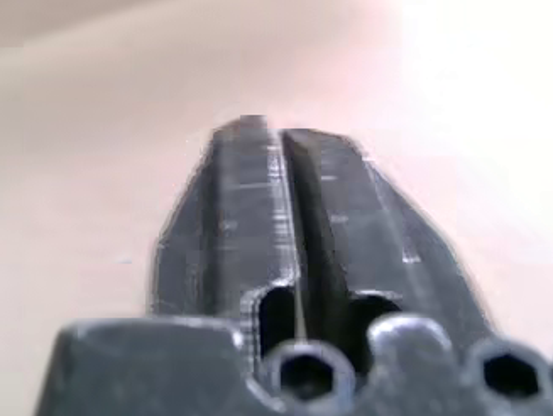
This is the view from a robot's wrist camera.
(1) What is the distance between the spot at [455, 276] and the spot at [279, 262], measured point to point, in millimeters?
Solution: Roughly 18mm
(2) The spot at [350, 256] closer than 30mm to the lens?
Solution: No
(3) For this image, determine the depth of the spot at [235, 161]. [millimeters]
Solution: Roughly 79mm
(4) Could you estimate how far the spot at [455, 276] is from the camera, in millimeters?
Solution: Roughly 68mm
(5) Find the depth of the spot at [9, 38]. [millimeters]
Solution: Roughly 151mm
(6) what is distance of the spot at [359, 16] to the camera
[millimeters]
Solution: Roughly 156mm
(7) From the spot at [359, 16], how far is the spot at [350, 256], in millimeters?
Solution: Roughly 103mm
